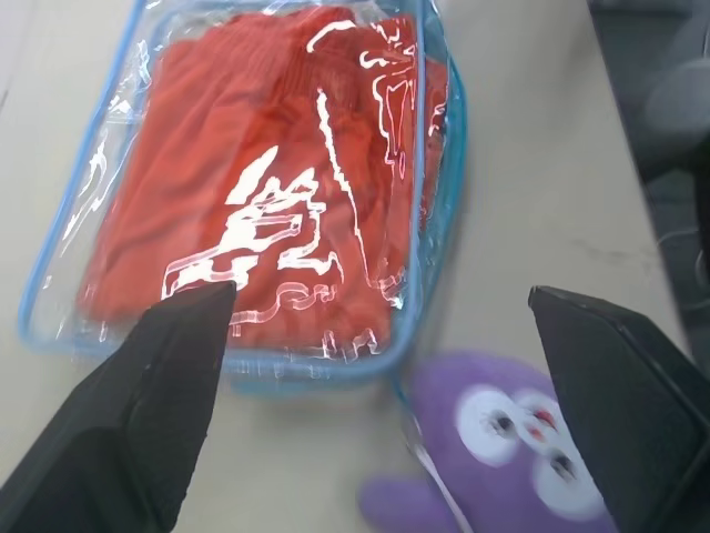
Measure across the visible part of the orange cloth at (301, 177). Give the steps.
Physical size ≈ 15.1 cm
Edge pixels: (132, 153), (412, 193)
Size in the image = sqrt((412 - 132)^2 + (193 - 153)^2) = 283 px
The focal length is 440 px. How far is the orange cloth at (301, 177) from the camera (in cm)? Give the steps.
Distance from the camera = focal length * physical size / size in the image = 440 * 15.1 / 283 = 23.5 cm
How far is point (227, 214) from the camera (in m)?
0.209
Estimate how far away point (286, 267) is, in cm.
19.9
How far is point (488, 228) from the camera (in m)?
0.222
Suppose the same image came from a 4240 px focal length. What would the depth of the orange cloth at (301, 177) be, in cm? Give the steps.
Distance from the camera = focal length * physical size / size in the image = 4240 * 15.1 / 283 = 226.2 cm
